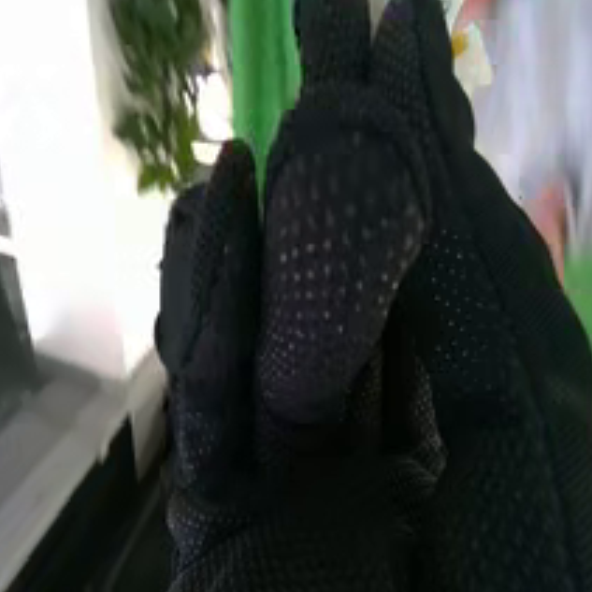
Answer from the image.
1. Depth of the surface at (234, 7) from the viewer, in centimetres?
106.6
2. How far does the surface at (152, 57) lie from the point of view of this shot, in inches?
63.8
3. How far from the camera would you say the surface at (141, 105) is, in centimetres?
167.3
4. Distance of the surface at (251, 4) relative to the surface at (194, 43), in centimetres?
71.5
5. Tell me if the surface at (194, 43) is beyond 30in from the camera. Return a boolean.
true
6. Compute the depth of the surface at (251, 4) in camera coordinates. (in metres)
1.060
